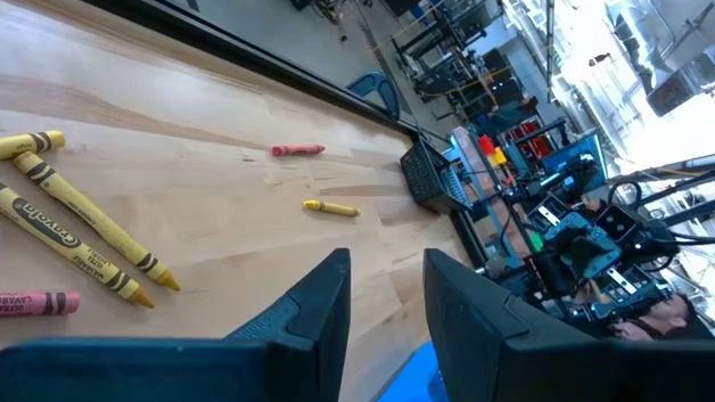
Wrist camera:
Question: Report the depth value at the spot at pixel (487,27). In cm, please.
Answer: Approximately 453.4 cm.

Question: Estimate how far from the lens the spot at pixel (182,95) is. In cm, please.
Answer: Approximately 27.5 cm.

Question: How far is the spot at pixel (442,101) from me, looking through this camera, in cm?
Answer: Approximately 493.2 cm.

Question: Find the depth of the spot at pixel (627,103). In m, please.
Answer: Approximately 3.961 m.

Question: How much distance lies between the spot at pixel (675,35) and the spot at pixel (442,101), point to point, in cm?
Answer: Approximately 238.6 cm.

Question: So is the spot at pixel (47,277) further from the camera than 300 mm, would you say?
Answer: Nope.

